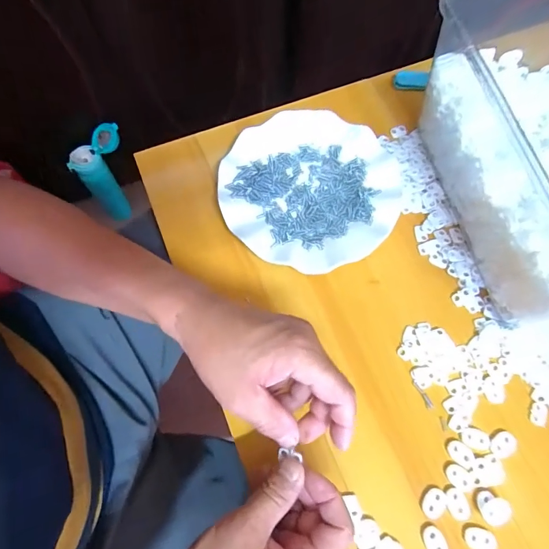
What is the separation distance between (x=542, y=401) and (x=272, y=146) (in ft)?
1.167

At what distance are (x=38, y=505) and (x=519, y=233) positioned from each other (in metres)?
0.418

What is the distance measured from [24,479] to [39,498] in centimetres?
2.0

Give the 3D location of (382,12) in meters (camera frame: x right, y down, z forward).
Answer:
(0.232, -0.563, 0.867)

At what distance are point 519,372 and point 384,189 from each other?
0.212 m

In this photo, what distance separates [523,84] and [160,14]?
562 millimetres

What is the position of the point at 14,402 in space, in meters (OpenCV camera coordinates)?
(-0.203, 0.100, 0.297)

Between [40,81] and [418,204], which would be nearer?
[418,204]

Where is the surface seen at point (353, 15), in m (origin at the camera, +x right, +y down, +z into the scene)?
(0.167, -0.548, 0.850)

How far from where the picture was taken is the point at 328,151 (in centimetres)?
44.4

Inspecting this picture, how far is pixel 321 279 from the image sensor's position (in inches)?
15.65

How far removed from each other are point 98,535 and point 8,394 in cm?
17.5

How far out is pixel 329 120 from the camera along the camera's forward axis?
43.9 cm

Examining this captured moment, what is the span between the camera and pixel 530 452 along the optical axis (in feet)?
1.111

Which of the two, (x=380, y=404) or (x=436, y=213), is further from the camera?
(x=436, y=213)

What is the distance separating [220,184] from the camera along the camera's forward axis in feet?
1.332

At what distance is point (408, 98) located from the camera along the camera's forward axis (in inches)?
20.15

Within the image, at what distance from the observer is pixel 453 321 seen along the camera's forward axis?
14.95 inches

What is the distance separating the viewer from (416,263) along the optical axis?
406mm

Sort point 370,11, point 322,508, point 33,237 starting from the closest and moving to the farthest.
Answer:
point 322,508
point 33,237
point 370,11

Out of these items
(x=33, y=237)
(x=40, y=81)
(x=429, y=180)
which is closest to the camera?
(x=33, y=237)

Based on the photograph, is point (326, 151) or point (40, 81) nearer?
point (326, 151)

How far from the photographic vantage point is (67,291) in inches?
12.48
